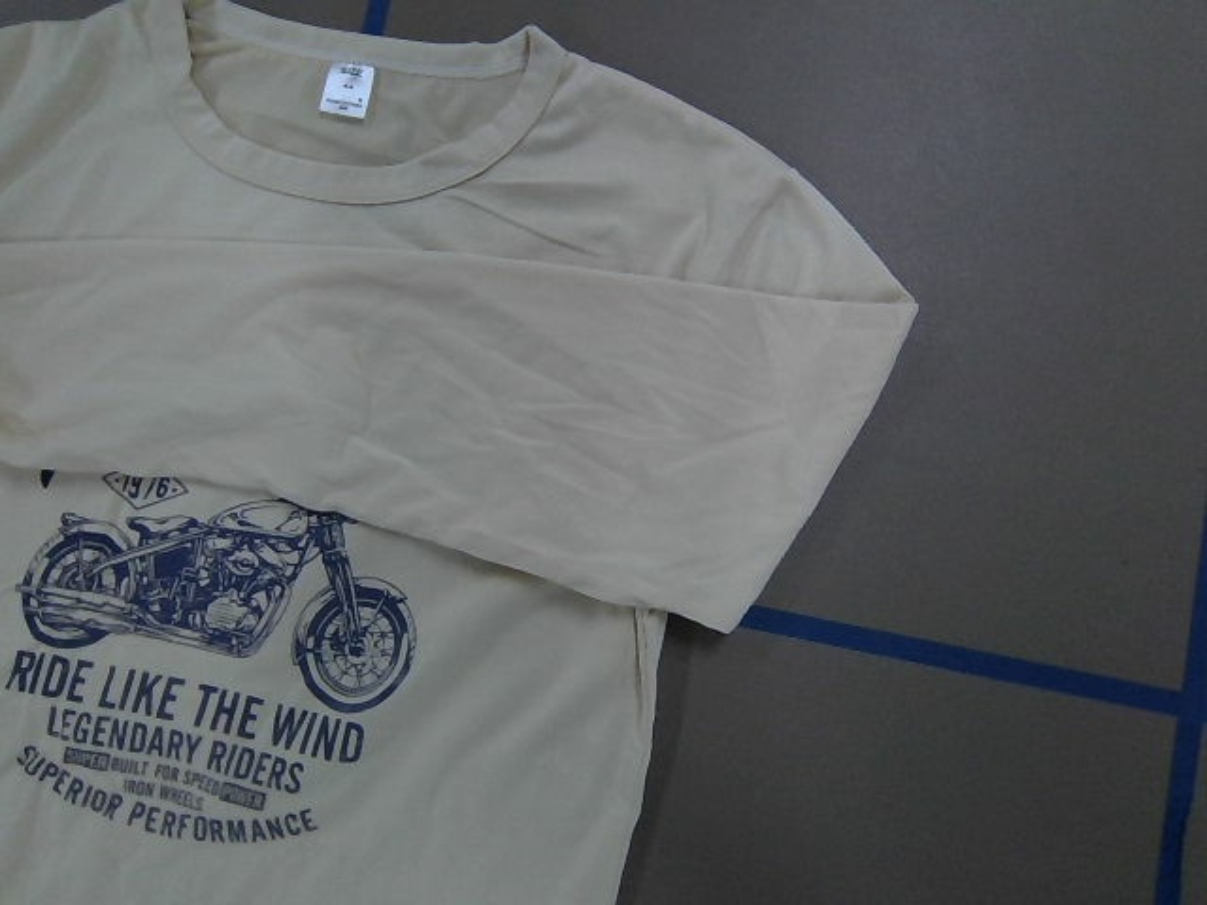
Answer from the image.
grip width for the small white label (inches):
0.9
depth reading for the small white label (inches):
15.7
